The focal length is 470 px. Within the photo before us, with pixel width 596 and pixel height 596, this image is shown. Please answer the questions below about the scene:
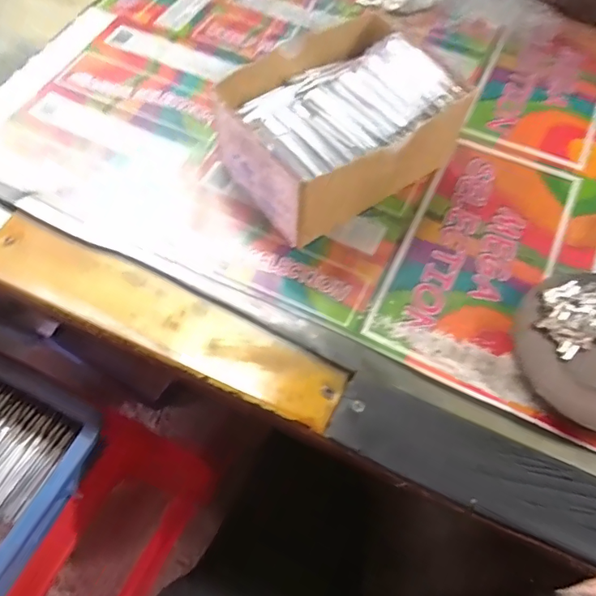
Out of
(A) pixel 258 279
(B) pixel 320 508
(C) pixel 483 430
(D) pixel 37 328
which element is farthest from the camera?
(D) pixel 37 328

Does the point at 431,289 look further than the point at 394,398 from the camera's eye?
Yes

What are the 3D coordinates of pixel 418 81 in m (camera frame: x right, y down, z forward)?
(0.090, -0.162, 0.374)

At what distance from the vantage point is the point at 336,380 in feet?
1.028

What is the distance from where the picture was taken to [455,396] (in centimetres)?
31.0

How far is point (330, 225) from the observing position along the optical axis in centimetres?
36.7

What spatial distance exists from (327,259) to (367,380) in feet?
0.333

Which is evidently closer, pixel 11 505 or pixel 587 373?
pixel 587 373

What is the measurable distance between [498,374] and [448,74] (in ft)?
0.743

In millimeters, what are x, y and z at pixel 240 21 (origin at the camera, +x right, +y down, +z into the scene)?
(-60, -280, 500)

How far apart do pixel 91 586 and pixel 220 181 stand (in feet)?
2.554

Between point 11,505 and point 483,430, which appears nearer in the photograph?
point 483,430

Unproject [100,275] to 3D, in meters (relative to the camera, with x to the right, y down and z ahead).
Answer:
(-0.145, -0.016, 0.342)

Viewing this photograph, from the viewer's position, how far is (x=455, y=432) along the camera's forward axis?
301 millimetres

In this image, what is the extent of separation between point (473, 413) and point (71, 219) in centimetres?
33.0

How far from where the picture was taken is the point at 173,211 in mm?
376

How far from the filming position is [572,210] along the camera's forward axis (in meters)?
0.397

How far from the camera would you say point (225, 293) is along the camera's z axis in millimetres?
341

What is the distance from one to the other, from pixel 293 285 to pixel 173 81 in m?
0.249

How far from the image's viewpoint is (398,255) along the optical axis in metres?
0.368

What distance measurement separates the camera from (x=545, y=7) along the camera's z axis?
0.530 m

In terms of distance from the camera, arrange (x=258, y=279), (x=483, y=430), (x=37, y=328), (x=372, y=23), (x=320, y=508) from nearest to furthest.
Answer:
(x=483, y=430) < (x=258, y=279) < (x=372, y=23) < (x=320, y=508) < (x=37, y=328)

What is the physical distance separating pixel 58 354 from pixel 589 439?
37.36 inches
